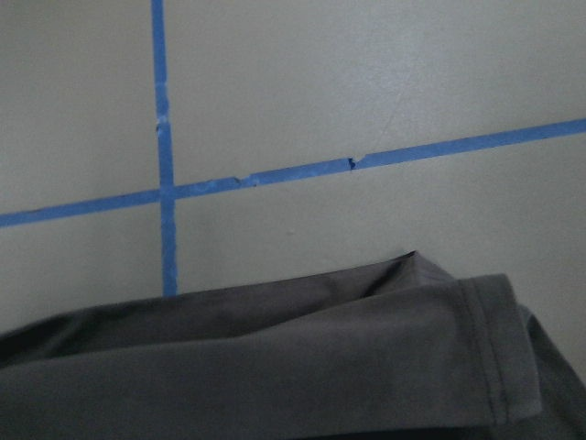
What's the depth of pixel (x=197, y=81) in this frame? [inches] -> 12.8 in
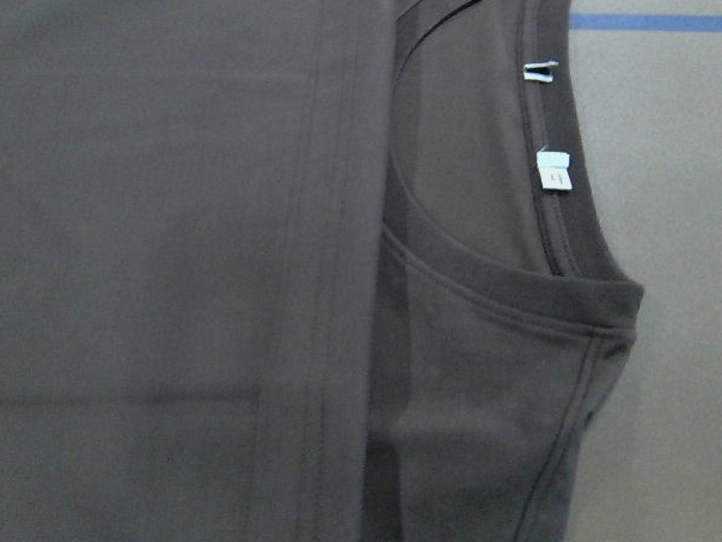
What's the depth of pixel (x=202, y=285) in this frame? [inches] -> 8.9 in
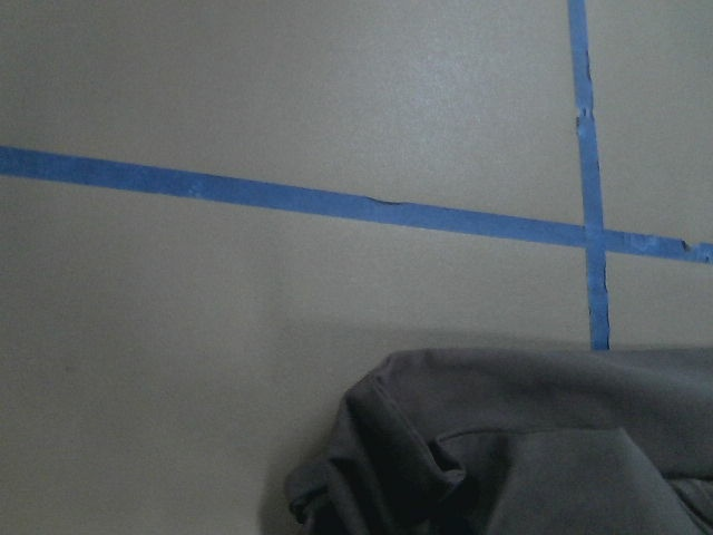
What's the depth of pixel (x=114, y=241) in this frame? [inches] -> 7.0 in
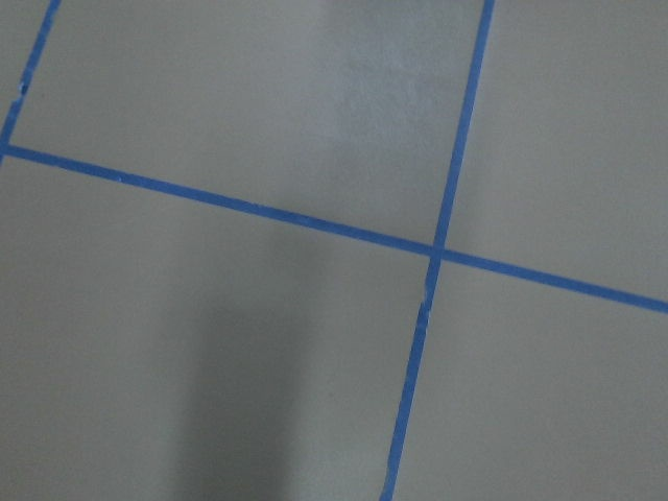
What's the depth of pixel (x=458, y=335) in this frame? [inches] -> 16.2 in
